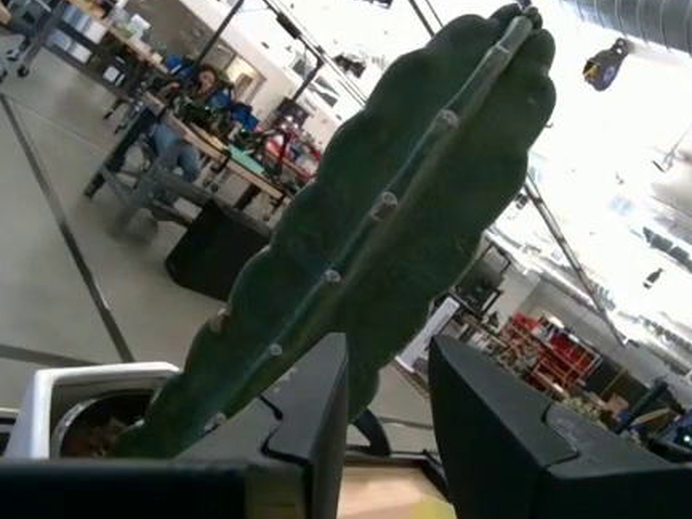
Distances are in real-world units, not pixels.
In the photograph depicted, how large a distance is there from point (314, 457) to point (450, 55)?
14.7 cm

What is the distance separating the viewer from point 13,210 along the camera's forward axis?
2.476m

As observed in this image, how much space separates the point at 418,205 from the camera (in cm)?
17.0

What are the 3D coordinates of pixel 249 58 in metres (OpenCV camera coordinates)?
(-0.676, -1.400, 3.647)

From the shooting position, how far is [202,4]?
3.632 m

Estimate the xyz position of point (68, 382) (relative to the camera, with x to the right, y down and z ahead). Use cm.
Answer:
(-11.0, 4.9, 20.3)

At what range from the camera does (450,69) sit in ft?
0.556

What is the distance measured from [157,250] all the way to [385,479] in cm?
295.7

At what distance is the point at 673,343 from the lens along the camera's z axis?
395.7 centimetres

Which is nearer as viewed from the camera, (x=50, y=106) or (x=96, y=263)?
(x=96, y=263)

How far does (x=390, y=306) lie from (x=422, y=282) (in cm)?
1.3

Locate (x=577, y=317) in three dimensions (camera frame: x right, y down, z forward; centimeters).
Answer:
(190.7, 48.4, 423.4)

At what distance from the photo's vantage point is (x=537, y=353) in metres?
4.146

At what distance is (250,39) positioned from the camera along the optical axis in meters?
3.620

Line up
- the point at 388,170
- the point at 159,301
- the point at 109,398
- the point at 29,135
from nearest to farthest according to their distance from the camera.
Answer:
the point at 388,170 < the point at 109,398 < the point at 159,301 < the point at 29,135

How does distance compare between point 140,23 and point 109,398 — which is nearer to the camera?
point 109,398

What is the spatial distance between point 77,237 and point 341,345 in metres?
2.936

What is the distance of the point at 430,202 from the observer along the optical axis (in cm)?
17.0

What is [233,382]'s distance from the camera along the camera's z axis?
0.172m

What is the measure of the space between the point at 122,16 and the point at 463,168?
171.09 inches

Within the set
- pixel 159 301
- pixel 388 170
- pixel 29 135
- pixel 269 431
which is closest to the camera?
pixel 269 431

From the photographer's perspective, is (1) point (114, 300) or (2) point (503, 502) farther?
(1) point (114, 300)

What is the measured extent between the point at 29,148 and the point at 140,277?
1.268m
